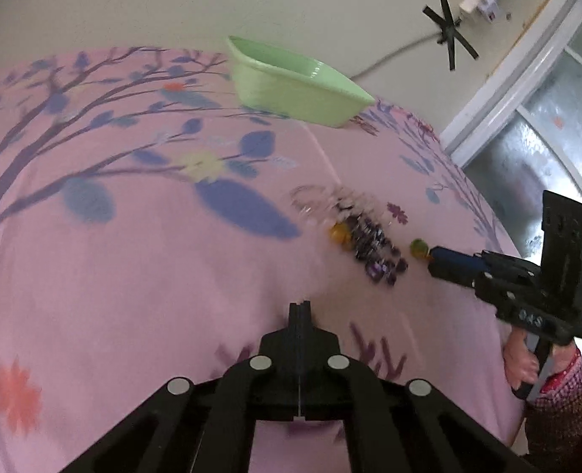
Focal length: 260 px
### depth from camera for the trinket near [418, 247]
(Unit: cm) Roughly is fine. Digits only.
20

### In this image, which is closer: the surface at [309, 68] or the surface at [127, 306]?
surface at [127, 306]

### Range to the basket near [297, 87]? (Unit: cm) Roughly is fine. Digits only.
22

